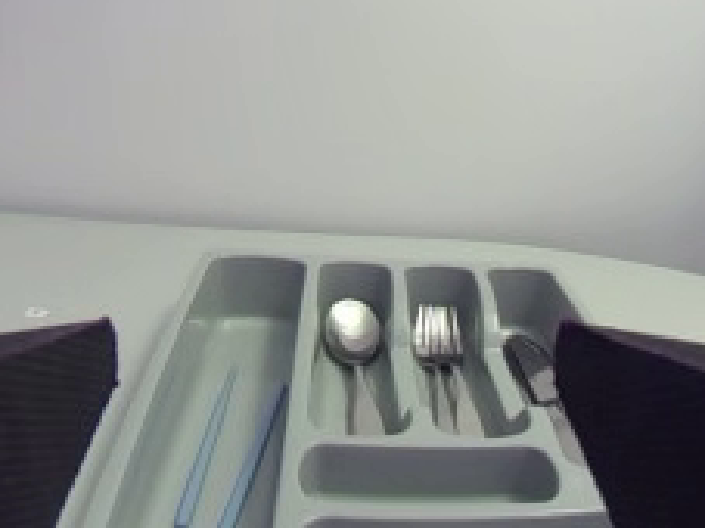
Depth estimate for the spot at column 495, row 349, please. (Unit: inches) Digits only. -> 19.2
Depth estimate for the spot at column 498, row 63, please. (Unit: inches) Digits only. -> 30.0
Depth estimate for the spot at column 23, row 364, please. (Unit: inches) Digits only. -> 2.9
Depth estimate for the spot at column 687, row 315, please. (Unit: inches) Digits only. -> 24.3
